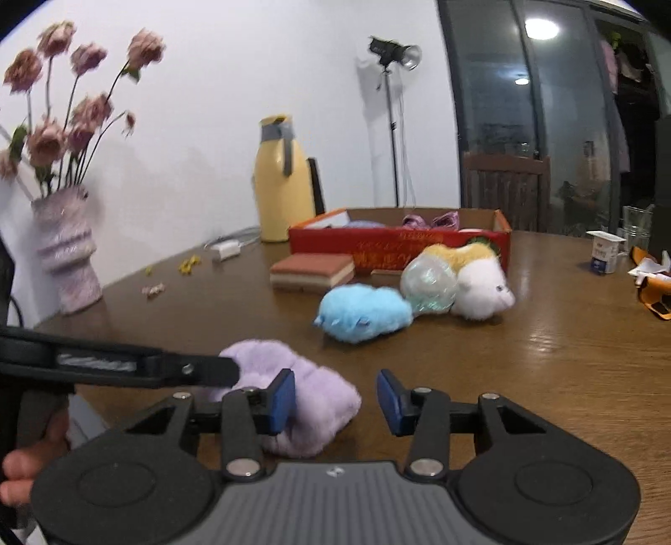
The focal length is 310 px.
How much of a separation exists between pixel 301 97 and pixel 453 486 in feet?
5.12

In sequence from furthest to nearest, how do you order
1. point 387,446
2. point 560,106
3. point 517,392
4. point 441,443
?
point 560,106 → point 517,392 → point 387,446 → point 441,443

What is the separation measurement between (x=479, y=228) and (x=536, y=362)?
40.8 cm

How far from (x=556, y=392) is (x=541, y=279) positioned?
0.26 m

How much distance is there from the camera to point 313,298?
396 millimetres

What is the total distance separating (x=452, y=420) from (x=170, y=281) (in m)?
0.59

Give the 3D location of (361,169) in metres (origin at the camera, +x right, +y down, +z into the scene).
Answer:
(0.161, -0.880, 1.909)

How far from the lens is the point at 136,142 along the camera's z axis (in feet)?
2.00

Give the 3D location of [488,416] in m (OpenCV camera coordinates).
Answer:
(0.043, 0.032, 0.077)

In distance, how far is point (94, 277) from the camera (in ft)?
1.65

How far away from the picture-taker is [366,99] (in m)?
1.83

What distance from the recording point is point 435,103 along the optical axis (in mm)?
1680

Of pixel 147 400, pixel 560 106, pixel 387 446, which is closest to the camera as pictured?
pixel 387 446

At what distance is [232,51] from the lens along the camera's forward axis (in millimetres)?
804

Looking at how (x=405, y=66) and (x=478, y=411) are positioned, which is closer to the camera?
(x=478, y=411)

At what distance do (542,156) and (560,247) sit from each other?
1610 millimetres

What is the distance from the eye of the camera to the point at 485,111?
1.66 meters

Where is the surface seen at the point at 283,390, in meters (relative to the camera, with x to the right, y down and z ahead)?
(-0.020, 0.032, 0.111)

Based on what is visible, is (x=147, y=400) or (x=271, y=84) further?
(x=271, y=84)

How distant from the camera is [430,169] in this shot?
189.1cm

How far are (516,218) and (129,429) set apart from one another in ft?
5.09

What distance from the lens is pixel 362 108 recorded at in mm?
1857

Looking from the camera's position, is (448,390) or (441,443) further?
(448,390)
